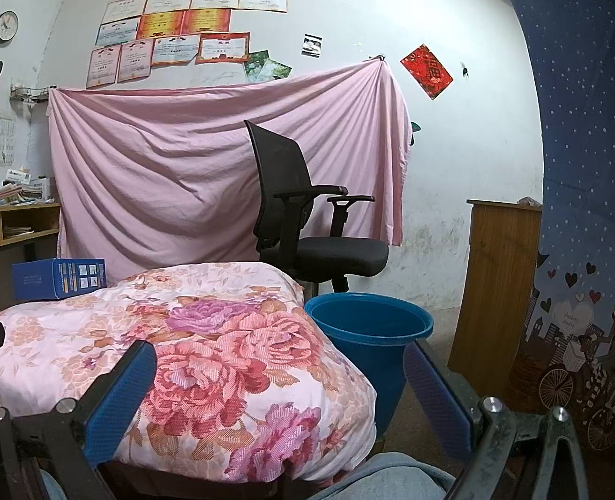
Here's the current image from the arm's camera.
Looking through the camera, the spot at (204, 298) is about 45.2 centimeters away.
Looking at the spot at (196, 70) and the spot at (426, 246), the one further back is the spot at (426, 246).
Relative to the camera, the spot at (370, 87) sits at a depth of 140.2 centimeters.
In this image, the depth of the spot at (477, 340) is roughly 80.9 centimeters.
